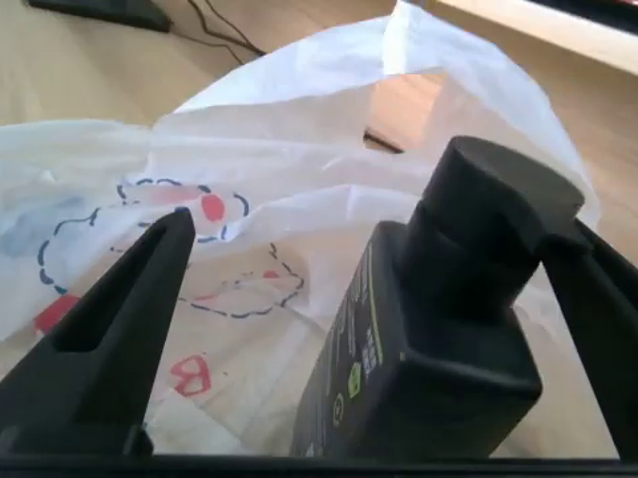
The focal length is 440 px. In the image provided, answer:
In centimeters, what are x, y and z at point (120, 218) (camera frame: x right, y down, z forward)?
(-8.5, -0.9, 19.0)

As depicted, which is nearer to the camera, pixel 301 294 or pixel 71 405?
pixel 71 405

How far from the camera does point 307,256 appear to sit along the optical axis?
224mm

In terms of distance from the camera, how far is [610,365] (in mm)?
84

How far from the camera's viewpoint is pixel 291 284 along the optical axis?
22.7 centimetres

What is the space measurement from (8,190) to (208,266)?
84 millimetres

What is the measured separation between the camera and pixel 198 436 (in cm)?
16.2

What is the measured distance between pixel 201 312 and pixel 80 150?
0.286 feet

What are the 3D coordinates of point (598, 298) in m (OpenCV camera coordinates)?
(0.058, 0.012, 0.088)

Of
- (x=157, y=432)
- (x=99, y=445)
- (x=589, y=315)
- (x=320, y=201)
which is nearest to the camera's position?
(x=99, y=445)

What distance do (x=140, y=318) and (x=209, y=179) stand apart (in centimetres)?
13.2

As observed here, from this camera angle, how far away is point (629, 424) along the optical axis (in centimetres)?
7.8

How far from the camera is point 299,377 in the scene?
19.5cm

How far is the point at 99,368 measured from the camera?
72mm

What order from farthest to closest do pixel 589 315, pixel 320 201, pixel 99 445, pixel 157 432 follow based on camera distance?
1. pixel 320 201
2. pixel 157 432
3. pixel 589 315
4. pixel 99 445

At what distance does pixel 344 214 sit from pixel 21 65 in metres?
0.35

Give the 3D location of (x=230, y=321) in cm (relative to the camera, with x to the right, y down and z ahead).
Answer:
(-4.1, 3.9, 20.5)

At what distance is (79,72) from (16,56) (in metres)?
0.05

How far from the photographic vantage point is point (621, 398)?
0.08 meters

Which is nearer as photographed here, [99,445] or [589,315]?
[99,445]

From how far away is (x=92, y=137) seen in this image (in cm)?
18.9

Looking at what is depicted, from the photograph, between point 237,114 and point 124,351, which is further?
point 237,114

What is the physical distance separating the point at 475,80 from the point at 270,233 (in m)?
0.11
